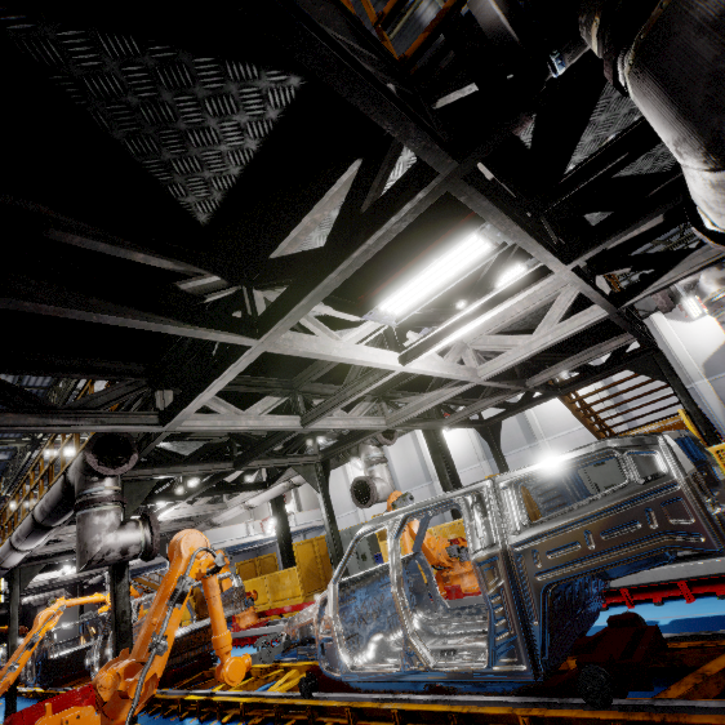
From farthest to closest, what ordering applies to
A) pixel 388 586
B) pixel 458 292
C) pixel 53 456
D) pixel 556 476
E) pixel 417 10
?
pixel 53 456 → pixel 417 10 → pixel 388 586 → pixel 458 292 → pixel 556 476

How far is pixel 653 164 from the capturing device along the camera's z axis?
13.7ft

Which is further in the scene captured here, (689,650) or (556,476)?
(556,476)

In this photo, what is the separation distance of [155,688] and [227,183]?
4155mm

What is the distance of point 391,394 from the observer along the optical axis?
7630 mm

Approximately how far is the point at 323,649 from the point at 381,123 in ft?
15.5

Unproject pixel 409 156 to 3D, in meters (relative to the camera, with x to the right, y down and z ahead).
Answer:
(0.36, -1.58, 3.22)

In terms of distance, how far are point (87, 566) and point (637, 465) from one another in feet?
18.2

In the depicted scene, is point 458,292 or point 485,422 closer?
point 458,292

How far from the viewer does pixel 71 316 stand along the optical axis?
2518mm

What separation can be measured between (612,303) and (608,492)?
3460 mm

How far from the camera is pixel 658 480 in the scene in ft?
8.22

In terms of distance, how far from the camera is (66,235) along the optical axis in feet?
8.84

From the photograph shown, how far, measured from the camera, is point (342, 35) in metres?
2.14

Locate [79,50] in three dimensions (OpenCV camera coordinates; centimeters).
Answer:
(-140, -154, 203)

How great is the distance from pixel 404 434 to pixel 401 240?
2834 centimetres

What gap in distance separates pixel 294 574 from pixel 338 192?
46.5 feet

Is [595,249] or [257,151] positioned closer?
[257,151]

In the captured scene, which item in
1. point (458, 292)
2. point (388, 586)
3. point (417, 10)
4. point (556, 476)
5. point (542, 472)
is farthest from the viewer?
point (417, 10)

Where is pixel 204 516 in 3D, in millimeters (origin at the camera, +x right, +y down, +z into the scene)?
(-4591, 4478, 11784)

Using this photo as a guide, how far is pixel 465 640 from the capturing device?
15.6 ft

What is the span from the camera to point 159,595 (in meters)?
3.73

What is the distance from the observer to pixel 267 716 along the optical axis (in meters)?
4.94
